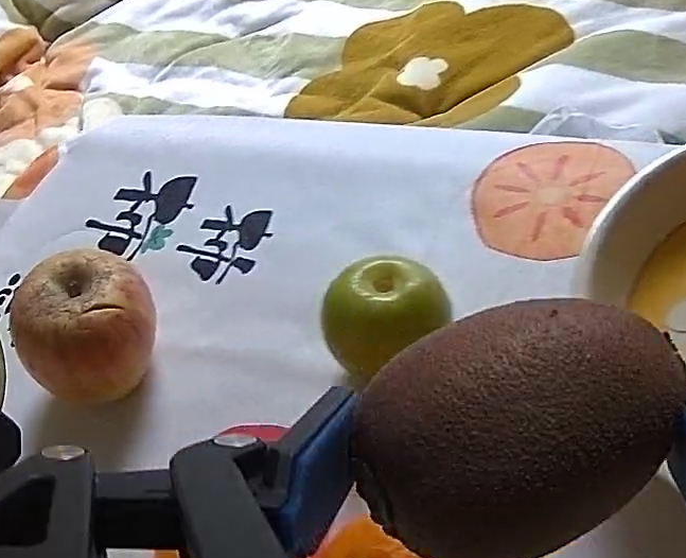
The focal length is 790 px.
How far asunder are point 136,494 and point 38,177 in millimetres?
476

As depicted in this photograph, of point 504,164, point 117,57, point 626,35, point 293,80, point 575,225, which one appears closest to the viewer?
point 575,225

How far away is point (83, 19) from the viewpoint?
1.127 meters

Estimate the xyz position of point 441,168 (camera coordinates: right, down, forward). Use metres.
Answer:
(0.052, -0.059, 0.416)

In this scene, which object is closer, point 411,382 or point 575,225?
point 411,382

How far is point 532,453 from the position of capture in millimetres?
114

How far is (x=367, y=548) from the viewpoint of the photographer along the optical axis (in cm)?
24.5

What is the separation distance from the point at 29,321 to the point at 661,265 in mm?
282

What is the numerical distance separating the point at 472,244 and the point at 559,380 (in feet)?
0.858

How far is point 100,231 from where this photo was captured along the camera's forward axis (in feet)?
1.528

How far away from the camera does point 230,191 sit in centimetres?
45.4

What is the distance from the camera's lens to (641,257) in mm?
325

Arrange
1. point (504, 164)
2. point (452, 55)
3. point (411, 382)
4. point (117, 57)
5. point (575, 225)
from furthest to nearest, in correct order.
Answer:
point (117, 57)
point (452, 55)
point (504, 164)
point (575, 225)
point (411, 382)

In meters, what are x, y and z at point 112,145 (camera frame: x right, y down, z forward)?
(-0.160, -0.087, 0.521)

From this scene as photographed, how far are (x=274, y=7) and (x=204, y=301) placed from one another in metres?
0.682

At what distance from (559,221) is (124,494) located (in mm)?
309

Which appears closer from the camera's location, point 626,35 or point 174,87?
point 626,35

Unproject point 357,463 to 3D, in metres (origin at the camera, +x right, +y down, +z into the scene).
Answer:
(0.002, 0.030, 0.129)

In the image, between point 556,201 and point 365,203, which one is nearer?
point 556,201

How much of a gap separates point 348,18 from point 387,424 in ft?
2.820

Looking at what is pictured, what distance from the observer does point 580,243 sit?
0.356 m

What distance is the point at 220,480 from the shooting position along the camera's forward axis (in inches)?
3.68

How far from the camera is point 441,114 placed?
769 millimetres
